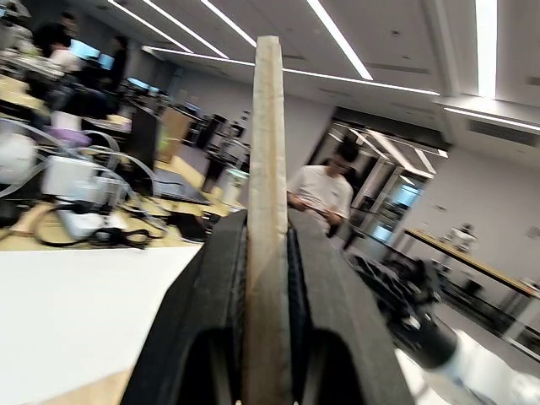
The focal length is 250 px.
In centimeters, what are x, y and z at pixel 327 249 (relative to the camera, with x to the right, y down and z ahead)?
(1.6, 1.1, 7.0)

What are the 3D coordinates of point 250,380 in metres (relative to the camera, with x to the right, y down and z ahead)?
(-0.005, 0.044, 0.066)

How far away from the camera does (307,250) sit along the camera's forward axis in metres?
0.07

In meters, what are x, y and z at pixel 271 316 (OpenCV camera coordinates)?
(0.001, 0.030, 0.070)

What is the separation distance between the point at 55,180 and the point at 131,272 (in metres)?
0.27

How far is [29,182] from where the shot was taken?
494mm

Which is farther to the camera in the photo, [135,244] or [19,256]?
[135,244]

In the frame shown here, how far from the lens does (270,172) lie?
8.9 centimetres

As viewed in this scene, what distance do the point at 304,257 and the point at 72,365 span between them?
34.3 centimetres

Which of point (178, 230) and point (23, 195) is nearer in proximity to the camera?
point (23, 195)

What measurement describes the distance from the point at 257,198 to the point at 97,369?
0.33 m

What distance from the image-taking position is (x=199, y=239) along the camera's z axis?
2.280ft

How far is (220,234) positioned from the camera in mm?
76

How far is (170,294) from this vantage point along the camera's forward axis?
2.42 inches

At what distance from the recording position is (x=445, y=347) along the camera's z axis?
27.8cm

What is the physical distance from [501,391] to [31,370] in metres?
0.49

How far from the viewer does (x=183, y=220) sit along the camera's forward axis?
2.500 feet

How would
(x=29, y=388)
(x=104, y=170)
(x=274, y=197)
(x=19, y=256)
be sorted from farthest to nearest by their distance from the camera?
(x=104, y=170)
(x=19, y=256)
(x=29, y=388)
(x=274, y=197)

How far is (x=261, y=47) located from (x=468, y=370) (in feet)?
1.21

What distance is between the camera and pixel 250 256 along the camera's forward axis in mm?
75

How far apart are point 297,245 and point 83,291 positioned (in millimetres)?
424

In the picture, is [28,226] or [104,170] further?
[104,170]

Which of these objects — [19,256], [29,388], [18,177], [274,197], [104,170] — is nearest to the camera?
[274,197]
